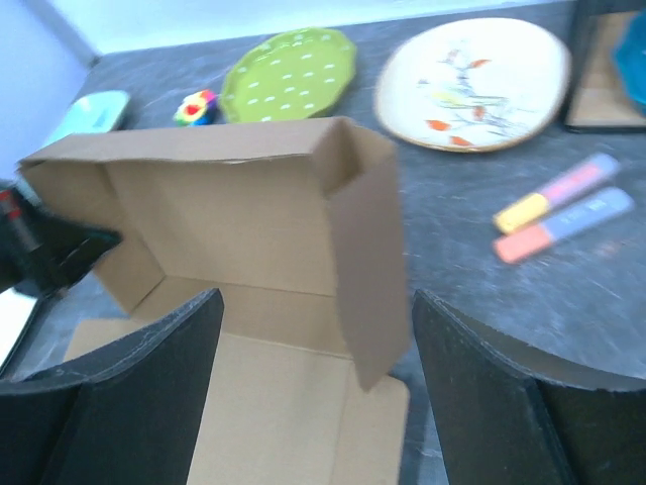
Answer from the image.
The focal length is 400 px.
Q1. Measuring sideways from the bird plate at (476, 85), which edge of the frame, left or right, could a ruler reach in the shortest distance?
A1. right

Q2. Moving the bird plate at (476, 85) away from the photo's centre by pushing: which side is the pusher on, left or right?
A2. left

